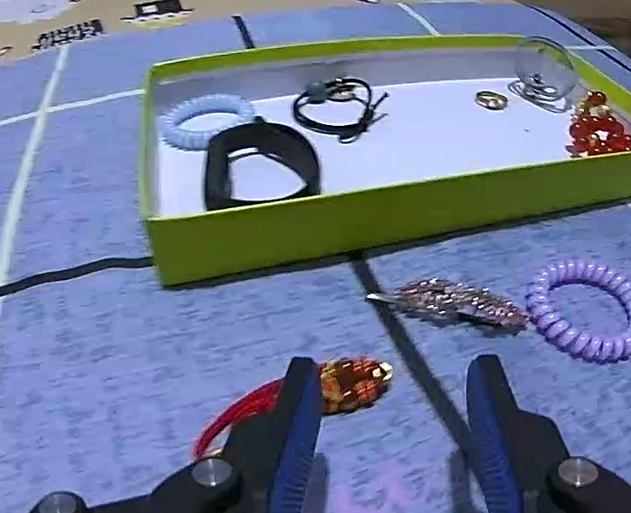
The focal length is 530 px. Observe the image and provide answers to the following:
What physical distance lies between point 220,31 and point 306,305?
302 mm

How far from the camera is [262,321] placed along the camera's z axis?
0.634ft

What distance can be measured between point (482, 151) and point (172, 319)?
0.185m

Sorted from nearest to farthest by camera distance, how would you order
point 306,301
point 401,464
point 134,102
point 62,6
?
1. point 401,464
2. point 306,301
3. point 134,102
4. point 62,6

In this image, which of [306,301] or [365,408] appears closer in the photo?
[365,408]

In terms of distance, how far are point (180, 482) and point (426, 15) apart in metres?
0.458

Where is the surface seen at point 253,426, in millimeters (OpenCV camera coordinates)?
(-12, 32, 95)

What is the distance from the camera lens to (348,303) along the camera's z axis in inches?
7.86

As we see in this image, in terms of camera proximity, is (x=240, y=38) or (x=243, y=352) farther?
(x=240, y=38)

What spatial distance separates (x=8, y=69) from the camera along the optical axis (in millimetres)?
375

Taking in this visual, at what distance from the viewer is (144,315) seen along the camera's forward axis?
0.637ft

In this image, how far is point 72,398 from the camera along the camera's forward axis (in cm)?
16.6

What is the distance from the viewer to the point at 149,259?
0.711ft

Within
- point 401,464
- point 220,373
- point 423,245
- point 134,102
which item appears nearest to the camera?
point 401,464

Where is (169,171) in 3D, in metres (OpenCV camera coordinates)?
(-0.076, -0.043, 0.262)

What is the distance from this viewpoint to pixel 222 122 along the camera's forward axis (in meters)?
0.296

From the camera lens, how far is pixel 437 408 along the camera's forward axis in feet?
0.537

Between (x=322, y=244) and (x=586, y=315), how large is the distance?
0.366ft

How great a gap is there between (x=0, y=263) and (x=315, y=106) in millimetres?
198

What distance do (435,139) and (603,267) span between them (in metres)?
0.122

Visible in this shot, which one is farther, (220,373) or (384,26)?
(384,26)

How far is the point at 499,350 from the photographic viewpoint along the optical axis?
0.180m

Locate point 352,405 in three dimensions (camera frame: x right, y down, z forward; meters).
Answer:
(0.011, 0.048, 0.164)
